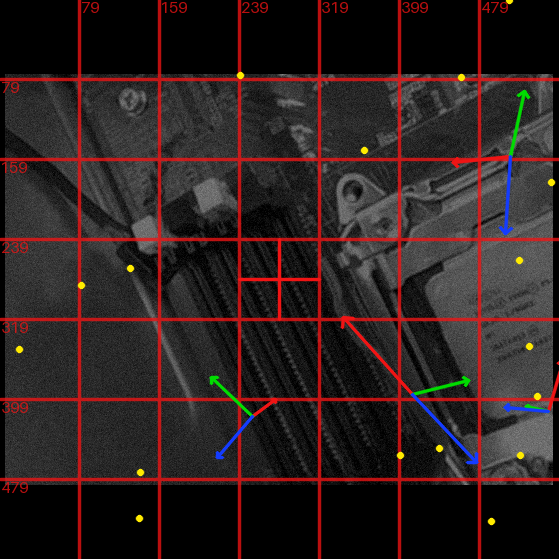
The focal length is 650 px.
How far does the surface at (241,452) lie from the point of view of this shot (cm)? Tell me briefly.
Around 18.6 cm.

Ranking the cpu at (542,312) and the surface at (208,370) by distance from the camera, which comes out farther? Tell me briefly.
The surface at (208,370) sits farther back.

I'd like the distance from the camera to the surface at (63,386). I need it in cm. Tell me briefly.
Roughly 14.9 cm from the viewpoint.

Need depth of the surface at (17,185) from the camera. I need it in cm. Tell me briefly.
16.5 cm, roughly.

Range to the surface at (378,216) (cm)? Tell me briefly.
That's 15.9 cm.

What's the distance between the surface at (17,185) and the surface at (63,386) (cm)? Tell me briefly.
Around 5.2 cm, point to point.

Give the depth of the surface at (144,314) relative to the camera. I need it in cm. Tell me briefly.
Maybe 18.4 cm.

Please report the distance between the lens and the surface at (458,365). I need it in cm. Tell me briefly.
It's 15.4 cm away.

